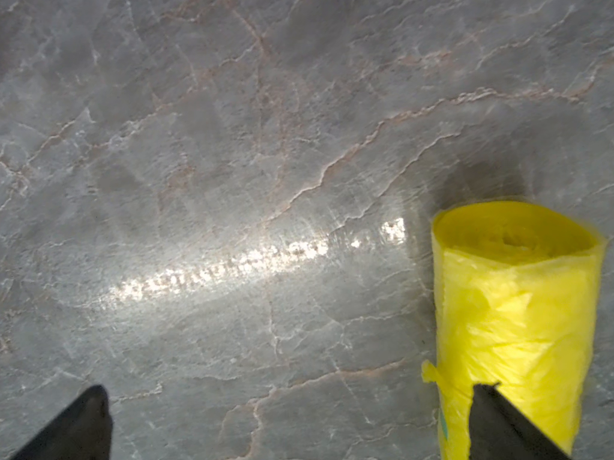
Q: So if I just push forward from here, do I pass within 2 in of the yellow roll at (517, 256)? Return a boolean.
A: False
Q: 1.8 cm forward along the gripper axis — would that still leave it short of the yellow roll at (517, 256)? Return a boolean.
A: True
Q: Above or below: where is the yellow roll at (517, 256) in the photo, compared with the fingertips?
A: Above
